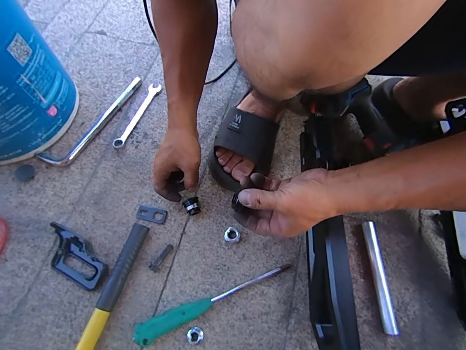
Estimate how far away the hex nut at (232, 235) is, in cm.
43.9
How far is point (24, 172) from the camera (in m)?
0.47
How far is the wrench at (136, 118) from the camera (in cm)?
53.6
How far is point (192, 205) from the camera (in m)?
0.43
